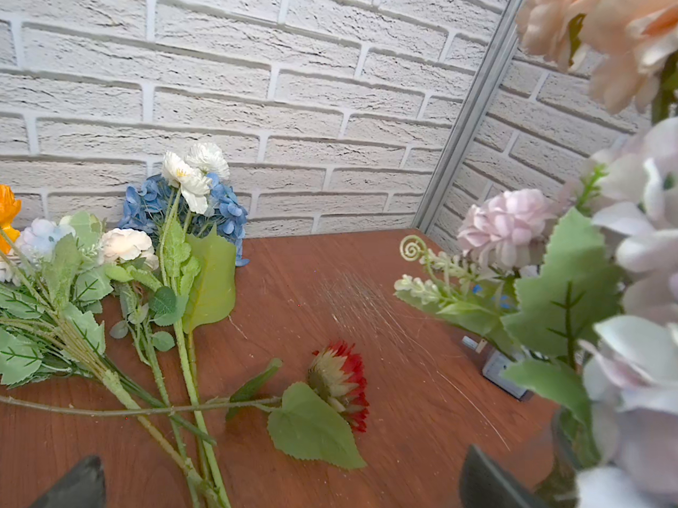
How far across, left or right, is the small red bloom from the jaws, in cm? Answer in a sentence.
I'd say 5.2 centimeters to the right.
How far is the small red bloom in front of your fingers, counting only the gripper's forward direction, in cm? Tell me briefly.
Roughly 19.8 centimeters ahead of the tips.
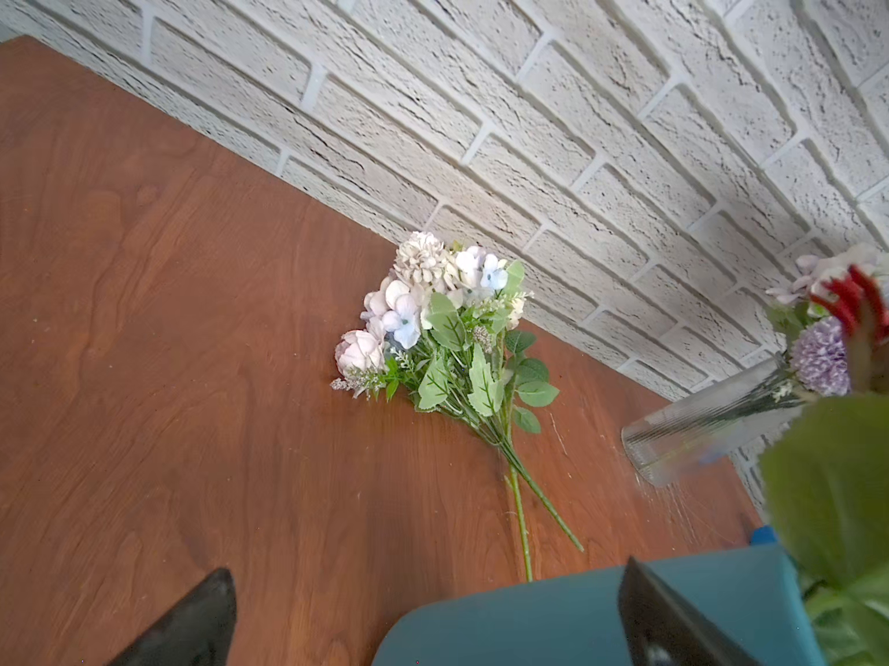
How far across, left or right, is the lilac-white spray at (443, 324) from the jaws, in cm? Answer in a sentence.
I'd say 1.1 centimeters to the right.
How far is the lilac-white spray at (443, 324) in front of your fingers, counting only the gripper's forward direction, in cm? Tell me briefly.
Roughly 24.5 centimeters ahead of the tips.
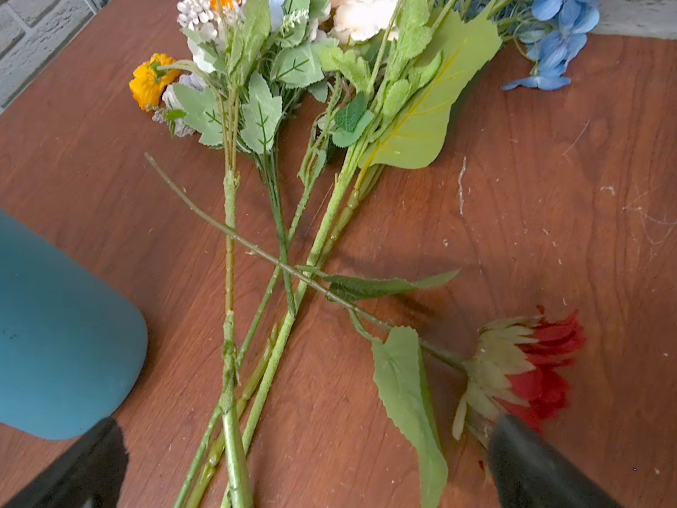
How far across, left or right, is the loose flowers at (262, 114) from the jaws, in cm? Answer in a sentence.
I'd say 4.2 centimeters to the left.
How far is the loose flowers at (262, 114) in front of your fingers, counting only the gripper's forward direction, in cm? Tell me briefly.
Roughly 25.0 centimeters ahead of the tips.
